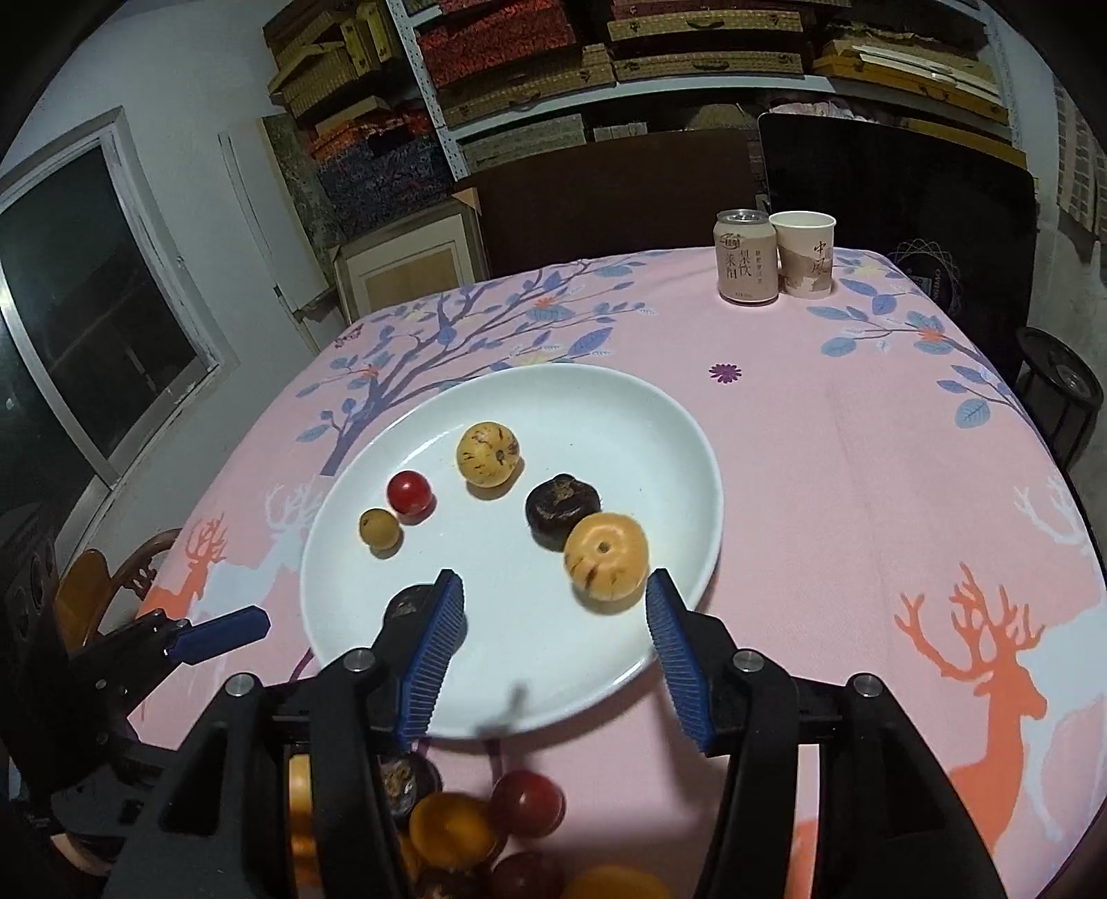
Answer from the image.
If you stood facing the lens, would the paper cup be on your right compared to the round yellow fruit at <490, 457>? Answer: no
If this photo were printed on thin paper and viewed through the back against a light, would the paper cup appear to the left or right of the round yellow fruit at <490, 457>? Answer: left
If objects in the photo were listed from top to bottom, which of the paper cup or the round yellow fruit at <490, 457> would come later? Answer: the round yellow fruit
